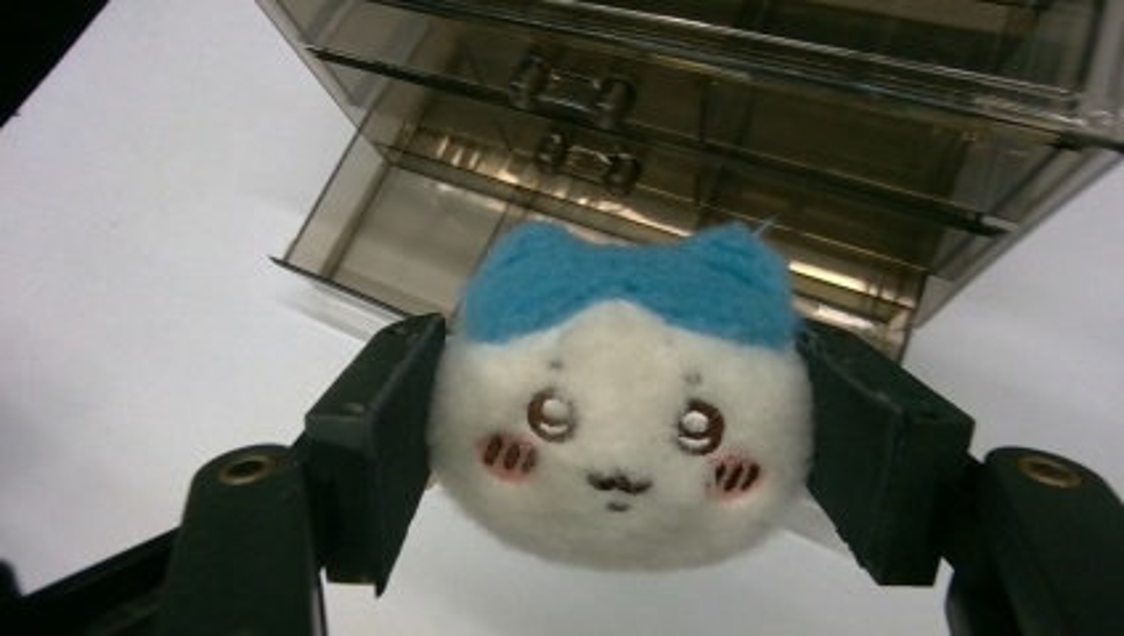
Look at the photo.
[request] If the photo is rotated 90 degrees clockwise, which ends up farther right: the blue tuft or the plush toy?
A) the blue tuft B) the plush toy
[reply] A
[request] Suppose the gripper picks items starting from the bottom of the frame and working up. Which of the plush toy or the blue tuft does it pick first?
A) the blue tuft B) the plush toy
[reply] B
